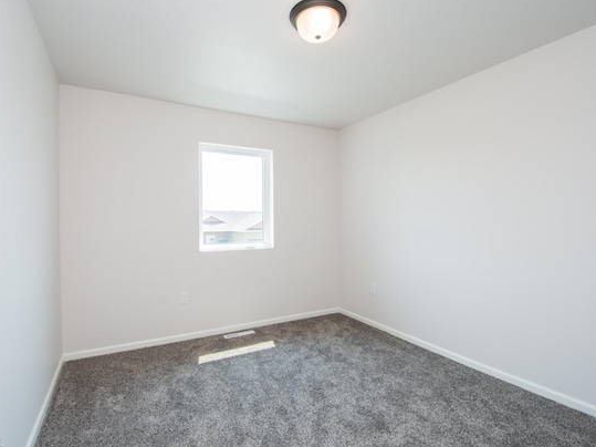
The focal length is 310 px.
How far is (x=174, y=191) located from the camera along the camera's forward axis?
3.12m

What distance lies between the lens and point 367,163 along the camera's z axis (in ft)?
12.2

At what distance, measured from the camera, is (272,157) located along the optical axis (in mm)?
3691

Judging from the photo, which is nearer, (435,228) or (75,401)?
(75,401)

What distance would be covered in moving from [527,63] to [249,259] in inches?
119

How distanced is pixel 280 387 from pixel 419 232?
6.33 feet

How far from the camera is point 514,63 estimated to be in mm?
2324

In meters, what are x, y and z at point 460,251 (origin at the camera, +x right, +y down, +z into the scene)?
(1.43, 0.25, 2.74)

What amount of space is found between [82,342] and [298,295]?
2.27 m

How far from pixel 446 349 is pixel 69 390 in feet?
10.1

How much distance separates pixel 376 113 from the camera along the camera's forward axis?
3.52 m

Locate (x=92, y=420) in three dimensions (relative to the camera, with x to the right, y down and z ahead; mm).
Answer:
(-1270, 1217, 1871)

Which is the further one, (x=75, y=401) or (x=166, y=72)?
(x=166, y=72)

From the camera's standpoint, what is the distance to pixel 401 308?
3269mm

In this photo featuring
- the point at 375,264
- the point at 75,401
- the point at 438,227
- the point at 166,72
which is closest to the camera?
the point at 75,401

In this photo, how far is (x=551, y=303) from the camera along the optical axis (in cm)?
218

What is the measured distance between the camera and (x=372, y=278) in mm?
3656

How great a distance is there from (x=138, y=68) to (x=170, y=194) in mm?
1178

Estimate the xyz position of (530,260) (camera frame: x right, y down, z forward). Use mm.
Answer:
(1686, 268, 2282)

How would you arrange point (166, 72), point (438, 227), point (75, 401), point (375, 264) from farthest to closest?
point (375, 264), point (438, 227), point (166, 72), point (75, 401)

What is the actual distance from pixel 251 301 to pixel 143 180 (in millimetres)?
1747

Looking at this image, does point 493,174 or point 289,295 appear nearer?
point 493,174

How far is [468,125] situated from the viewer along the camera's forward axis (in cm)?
265
